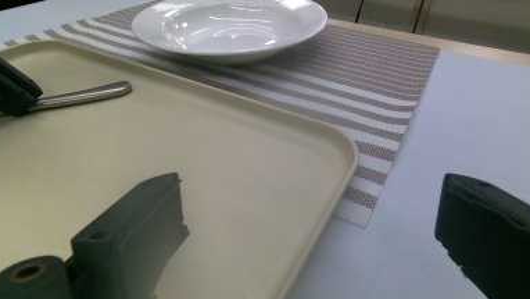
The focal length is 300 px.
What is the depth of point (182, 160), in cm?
20.3
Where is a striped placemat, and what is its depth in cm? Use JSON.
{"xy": [347, 79], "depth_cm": 28.7}
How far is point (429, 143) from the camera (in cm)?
22.2
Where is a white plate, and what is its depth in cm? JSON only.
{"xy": [224, 31], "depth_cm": 37.2}
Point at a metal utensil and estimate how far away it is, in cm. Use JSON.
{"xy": [111, 91], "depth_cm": 25.7}
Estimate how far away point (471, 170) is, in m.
0.20
